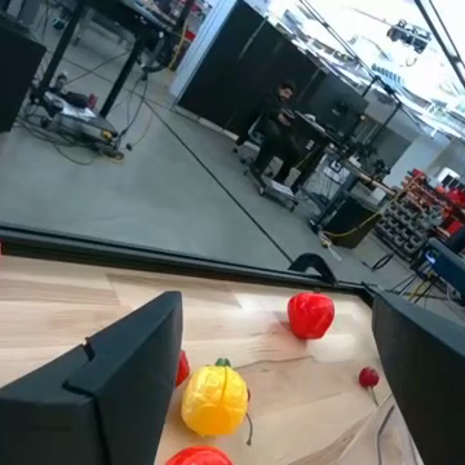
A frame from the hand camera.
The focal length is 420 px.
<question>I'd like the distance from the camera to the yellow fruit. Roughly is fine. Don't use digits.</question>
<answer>twenty-eight centimetres</answer>
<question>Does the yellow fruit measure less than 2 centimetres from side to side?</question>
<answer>nope</answer>
